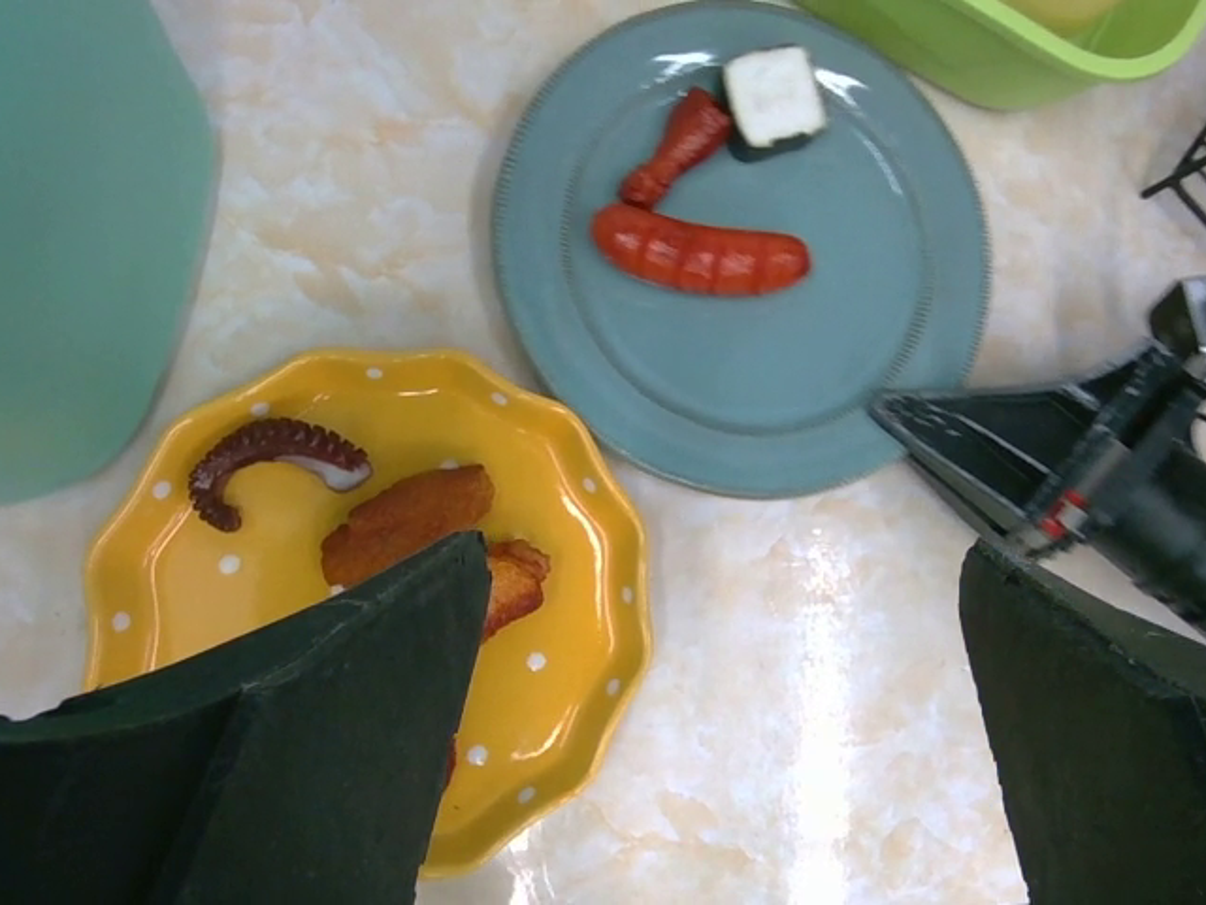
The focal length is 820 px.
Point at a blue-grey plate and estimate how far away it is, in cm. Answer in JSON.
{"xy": [722, 387], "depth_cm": 35.5}
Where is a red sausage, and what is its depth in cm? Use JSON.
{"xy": [671, 253], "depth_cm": 33.4}
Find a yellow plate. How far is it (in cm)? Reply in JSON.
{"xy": [189, 585], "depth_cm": 29.1}
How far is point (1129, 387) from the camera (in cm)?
32.9
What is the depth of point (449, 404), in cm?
32.3
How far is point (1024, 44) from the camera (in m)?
0.33
